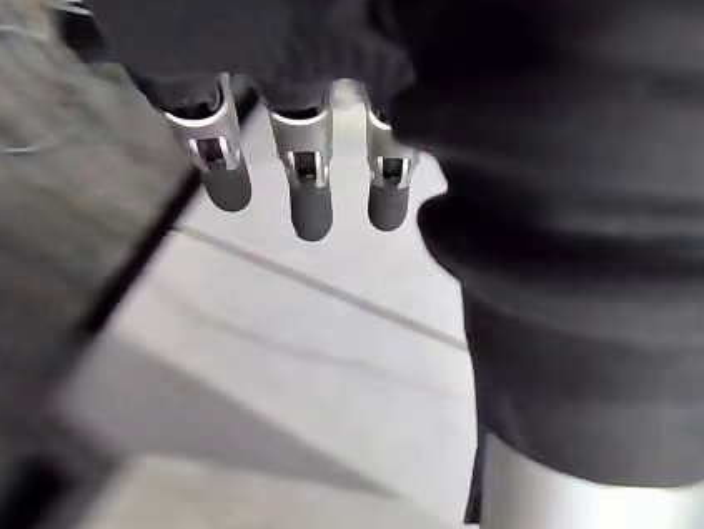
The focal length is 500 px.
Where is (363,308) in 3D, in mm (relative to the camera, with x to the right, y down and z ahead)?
(15, 59, 648)

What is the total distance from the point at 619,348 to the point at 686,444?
24 millimetres

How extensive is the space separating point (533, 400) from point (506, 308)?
18 mm

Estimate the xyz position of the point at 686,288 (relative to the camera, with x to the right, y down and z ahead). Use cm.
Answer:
(4.1, 0.3, 6.0)

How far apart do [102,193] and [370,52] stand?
897 millimetres

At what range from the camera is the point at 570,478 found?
82 millimetres

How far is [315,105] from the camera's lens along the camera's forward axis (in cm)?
13.6

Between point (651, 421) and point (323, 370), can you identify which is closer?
point (651, 421)

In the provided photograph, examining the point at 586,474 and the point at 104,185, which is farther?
the point at 104,185

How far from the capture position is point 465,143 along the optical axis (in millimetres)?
63

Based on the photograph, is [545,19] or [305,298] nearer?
[545,19]

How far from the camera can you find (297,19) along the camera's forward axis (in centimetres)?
7.4

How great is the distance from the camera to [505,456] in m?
0.09

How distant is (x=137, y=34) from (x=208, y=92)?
3.3cm

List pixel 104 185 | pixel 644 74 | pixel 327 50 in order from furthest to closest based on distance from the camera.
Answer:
pixel 104 185 > pixel 327 50 > pixel 644 74

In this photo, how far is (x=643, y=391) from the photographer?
0.07 m

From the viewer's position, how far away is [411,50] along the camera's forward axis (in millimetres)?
67

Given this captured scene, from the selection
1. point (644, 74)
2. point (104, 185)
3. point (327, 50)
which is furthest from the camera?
point (104, 185)

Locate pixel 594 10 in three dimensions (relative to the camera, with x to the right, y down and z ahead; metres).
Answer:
(0.025, -0.026, 0.052)

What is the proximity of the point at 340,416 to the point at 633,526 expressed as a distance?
52.6 cm

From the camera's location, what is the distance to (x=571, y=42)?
5.4 centimetres

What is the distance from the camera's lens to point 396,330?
2.040ft
